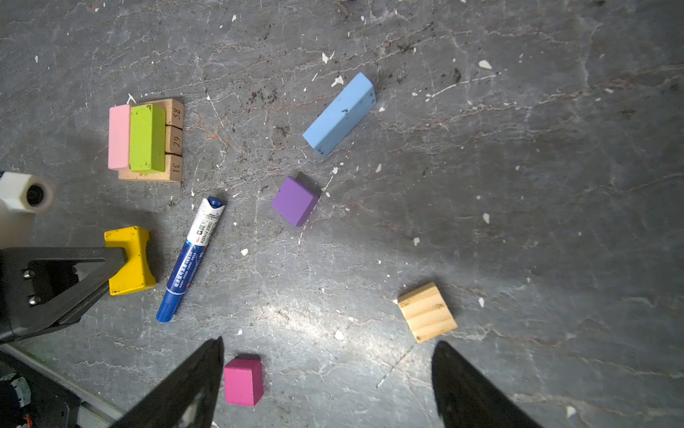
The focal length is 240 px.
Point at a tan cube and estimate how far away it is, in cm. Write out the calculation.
Position in the image: (424, 308)
Endpoints: (407, 323), (445, 303)
Apparent size = √((445 - 407)² + (323 - 303)²) = 43 px
Actual size ≈ 3.0 cm
Distance from the camera = focal length · actual size / apparent size = 240 · 3.0 / 43 = 16.7 cm
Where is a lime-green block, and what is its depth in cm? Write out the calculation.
Position in the image: (148, 116)
Endpoints: (146, 173), (147, 104)
Apparent size = √((147 - 146)² + (173 - 104)²) = 69 px
Actual size ≈ 6.3 cm
Distance from the camera = focal length · actual size / apparent size = 240 · 6.3 / 69 = 21.9 cm
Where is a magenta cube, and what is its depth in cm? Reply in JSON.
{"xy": [243, 379], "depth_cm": 20.9}
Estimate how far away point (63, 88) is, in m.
0.318
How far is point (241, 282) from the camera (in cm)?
23.0
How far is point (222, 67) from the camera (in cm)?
24.3
